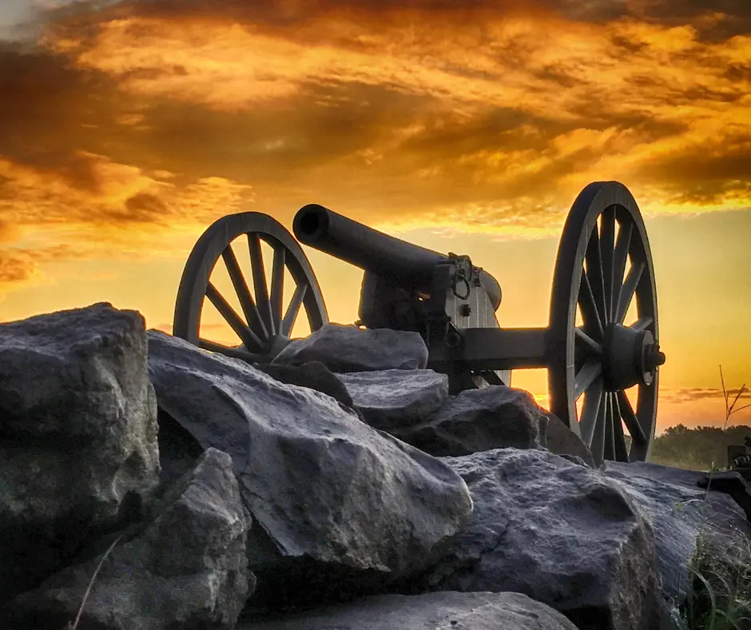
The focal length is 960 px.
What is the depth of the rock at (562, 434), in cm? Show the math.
Edge pixels: (540, 418), (594, 467)
Real size: about 35.2 cm
Apparent size = sqrt((594 - 540)^2 + (467 - 418)^2) = 73 px
Depth = focal length * real size / apparent size = 960 * 35.2 / 73 = 462.9 cm
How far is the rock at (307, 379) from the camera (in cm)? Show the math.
Edge pixels: (257, 365), (352, 400)
Real size: about 34.3 cm
Apparent size = sqrt((352 - 257)^2 + (400 - 365)^2) = 101 px
Depth = focal length * real size / apparent size = 960 * 34.3 / 101 = 326.0 cm
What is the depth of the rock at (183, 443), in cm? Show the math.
Edge pixels: (159, 407), (164, 488)
Real size: about 17.6 cm
Apparent size = sqrt((164 - 159)^2 + (488 - 407)^2) = 81 px
Depth = focal length * real size / apparent size = 960 * 17.6 / 81 = 208.6 cm
